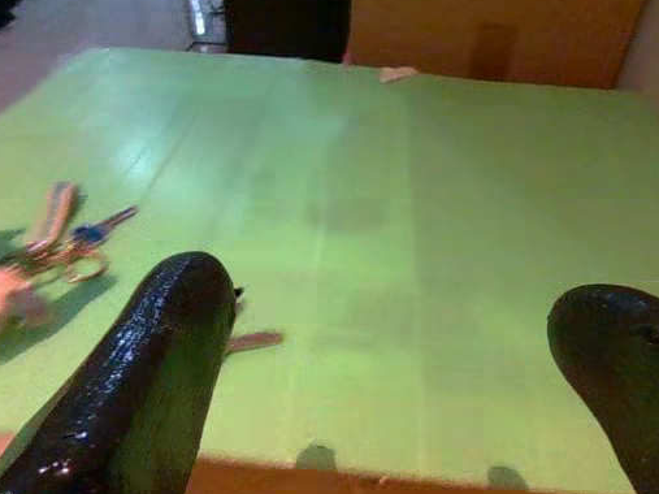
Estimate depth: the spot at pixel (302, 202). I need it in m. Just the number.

0.394

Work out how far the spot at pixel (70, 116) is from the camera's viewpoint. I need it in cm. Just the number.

48.4

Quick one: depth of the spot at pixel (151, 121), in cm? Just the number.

48.0

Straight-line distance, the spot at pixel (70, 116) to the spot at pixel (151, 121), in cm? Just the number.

7.2

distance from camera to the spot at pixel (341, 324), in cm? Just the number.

30.3

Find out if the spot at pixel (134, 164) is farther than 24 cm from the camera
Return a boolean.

true

